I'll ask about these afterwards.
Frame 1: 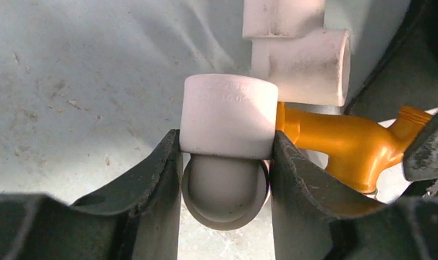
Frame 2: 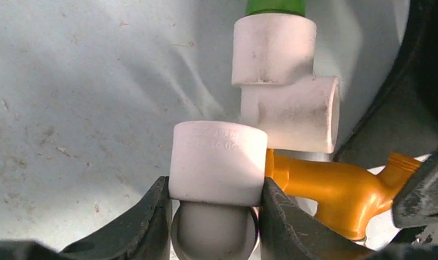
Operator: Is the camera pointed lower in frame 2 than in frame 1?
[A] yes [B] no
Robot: B
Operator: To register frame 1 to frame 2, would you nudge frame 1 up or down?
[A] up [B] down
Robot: B
